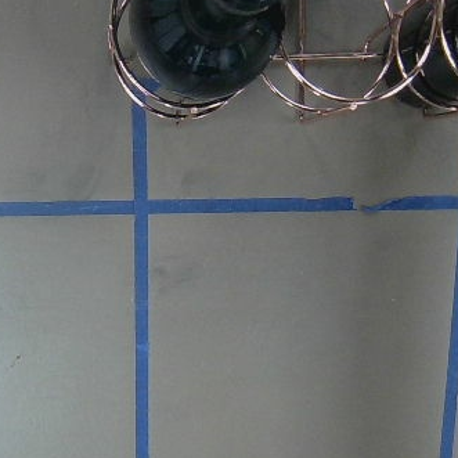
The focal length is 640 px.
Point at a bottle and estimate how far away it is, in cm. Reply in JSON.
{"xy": [206, 33], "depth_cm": 26.4}
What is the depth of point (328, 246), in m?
0.467
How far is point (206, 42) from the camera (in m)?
0.271
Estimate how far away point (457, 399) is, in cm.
49.2
